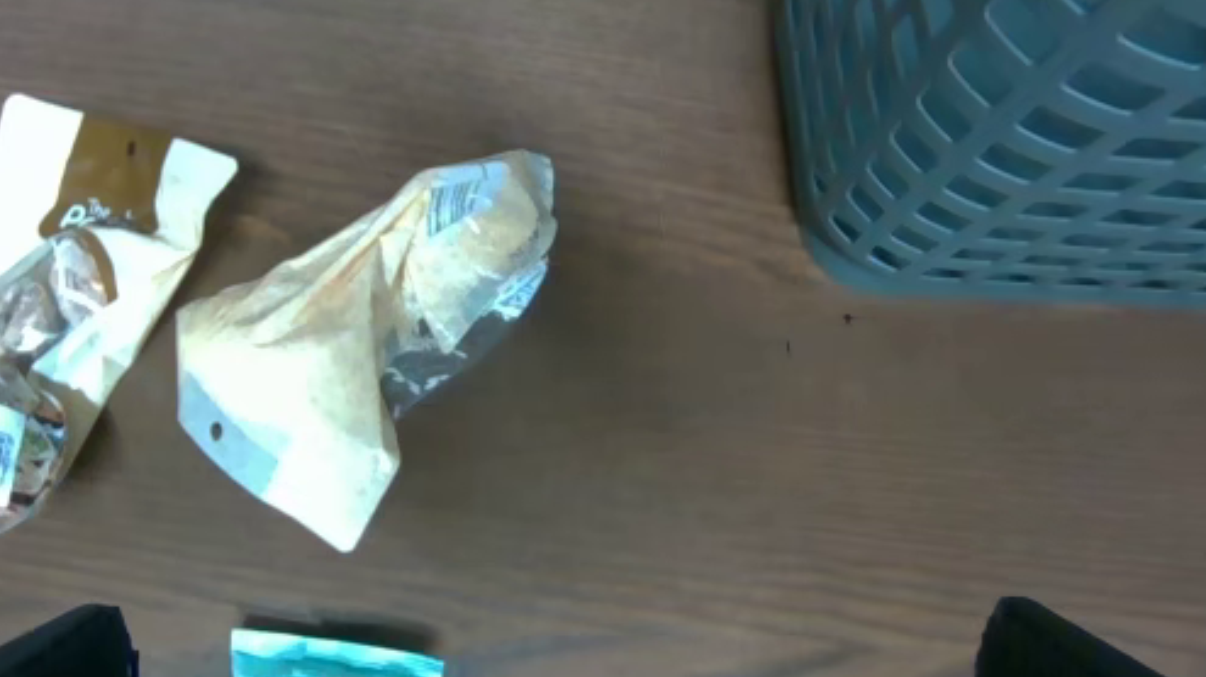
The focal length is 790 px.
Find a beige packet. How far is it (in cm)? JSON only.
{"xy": [315, 349], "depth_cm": 31.5}
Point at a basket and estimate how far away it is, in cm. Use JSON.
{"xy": [1029, 71], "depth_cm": 23.8}
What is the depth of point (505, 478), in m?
0.367
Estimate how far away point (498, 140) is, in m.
0.424
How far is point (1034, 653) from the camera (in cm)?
8.2
